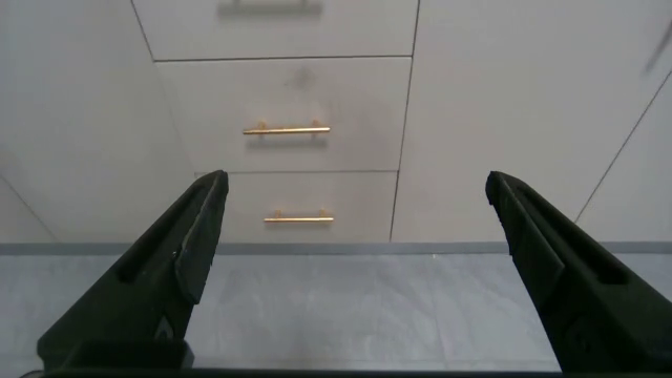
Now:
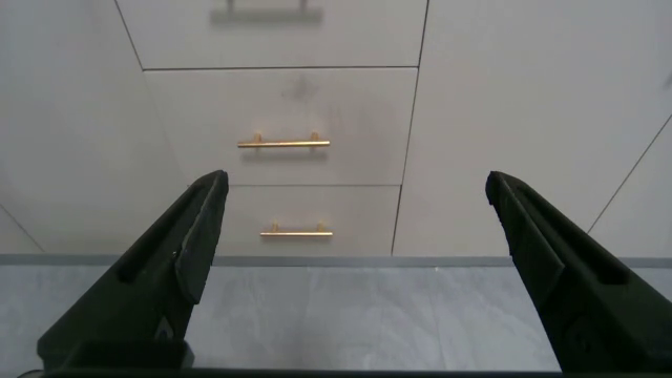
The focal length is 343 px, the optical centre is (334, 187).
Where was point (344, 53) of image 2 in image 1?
[343, 43]
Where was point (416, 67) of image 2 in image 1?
[410, 56]
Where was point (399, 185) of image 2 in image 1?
[396, 170]
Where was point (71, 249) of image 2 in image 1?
[82, 239]
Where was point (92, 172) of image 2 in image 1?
[105, 162]
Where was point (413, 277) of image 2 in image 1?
[411, 264]
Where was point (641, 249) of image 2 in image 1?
[631, 235]
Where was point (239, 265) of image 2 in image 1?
[244, 253]
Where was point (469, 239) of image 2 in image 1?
[465, 226]
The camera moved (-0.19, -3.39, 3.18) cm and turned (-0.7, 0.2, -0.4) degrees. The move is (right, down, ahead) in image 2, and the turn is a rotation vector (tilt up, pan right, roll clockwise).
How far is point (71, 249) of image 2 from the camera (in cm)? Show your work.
In image 1: (82, 239)
Lens distortion: small
Without the rotation = (82, 239) rotated by (0.7, -0.2, 0.4) degrees = (80, 233)
Disparity in y = 233 - 249 = -16 px
Pixels from centre = 233 - 187 = 46 px
Depth = (focal length · move down - pixels from centre · move ahead) / disparity = (343 · (-3.39) - 46 · 3.18) / (-16) = (-1162.77 - 146.28) / (-16) = -1309.05 / (-16) = 81.8 cm
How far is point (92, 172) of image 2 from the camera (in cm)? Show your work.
In image 1: (105, 162)
Lens distortion: small
Without the rotation = (105, 162) rotated by (0.7, -0.2, 0.4) degrees = (103, 156)
Disparity in y = 156 - 172 = -16 px
Pixels from centre = 156 - 187 = -31 px
Depth = (focal length · move down - pixels from centre · move ahead) / disparity = (343 · (-3.39) - (-31) · 3.18) / (-16) = (-1162.77 - (-98.58)) / (-16) = -1064.19 / (-16) = 66.5 cm
